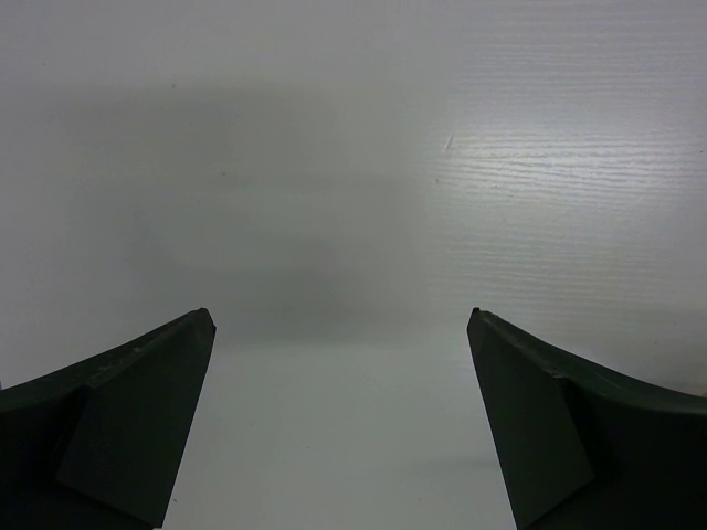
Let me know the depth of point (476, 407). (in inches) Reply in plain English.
The camera sees point (476, 407) at a depth of 10.6 in.
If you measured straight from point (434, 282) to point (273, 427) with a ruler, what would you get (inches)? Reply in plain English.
The direct distance between point (434, 282) and point (273, 427) works out to 5.5 in.
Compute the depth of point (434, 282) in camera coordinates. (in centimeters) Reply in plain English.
The range from the camera to point (434, 282) is 25.1 cm.
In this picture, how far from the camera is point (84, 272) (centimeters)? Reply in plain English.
The distance between the lens and point (84, 272) is 25.9 cm.
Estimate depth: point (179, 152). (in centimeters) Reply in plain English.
From where the picture was taken, point (179, 152) is about 23.9 cm away.
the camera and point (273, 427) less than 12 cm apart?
no
